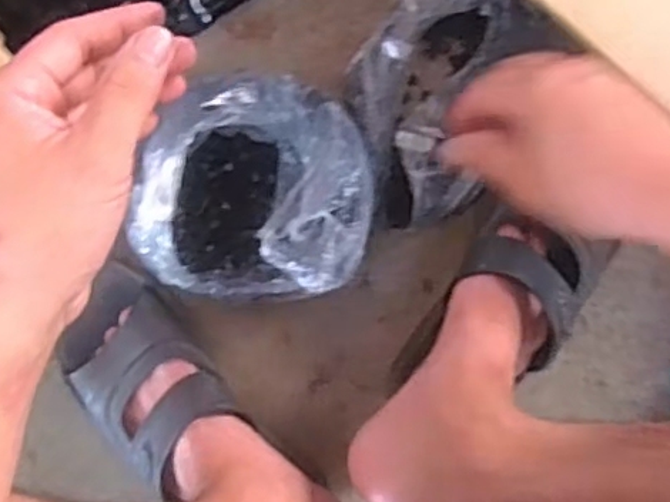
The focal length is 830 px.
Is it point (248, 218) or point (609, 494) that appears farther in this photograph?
point (248, 218)

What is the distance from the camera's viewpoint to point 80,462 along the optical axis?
66.9 cm

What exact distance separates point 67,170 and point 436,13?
427 millimetres

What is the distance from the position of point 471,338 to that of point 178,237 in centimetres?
23.0

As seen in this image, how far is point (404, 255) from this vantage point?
69.3 cm

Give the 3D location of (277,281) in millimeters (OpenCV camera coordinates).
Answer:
(-44, 22, 615)

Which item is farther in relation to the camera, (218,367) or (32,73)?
(218,367)

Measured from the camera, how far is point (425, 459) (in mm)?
575

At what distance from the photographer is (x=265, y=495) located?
1.910ft

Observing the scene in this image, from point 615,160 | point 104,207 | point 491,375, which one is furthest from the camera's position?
point 491,375

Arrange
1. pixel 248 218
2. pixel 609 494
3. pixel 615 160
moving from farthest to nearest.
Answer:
1. pixel 248 218
2. pixel 609 494
3. pixel 615 160

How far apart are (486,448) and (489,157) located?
21.2 centimetres

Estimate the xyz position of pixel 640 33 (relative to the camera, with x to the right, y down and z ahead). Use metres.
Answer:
(0.199, -0.144, 0.559)

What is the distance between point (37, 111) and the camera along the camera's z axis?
13.05 inches

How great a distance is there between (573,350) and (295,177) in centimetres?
27.2

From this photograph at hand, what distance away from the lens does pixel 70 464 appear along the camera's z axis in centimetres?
67.0

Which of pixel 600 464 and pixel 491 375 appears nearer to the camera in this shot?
pixel 600 464

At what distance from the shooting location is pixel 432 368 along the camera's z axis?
610 mm

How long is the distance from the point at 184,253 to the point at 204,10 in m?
0.20

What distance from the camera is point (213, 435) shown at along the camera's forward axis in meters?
0.61

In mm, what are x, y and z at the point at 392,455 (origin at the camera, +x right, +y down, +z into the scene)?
(37, 139, 587)

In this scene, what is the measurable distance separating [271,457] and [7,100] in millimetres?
365

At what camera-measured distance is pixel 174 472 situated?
2.055 ft
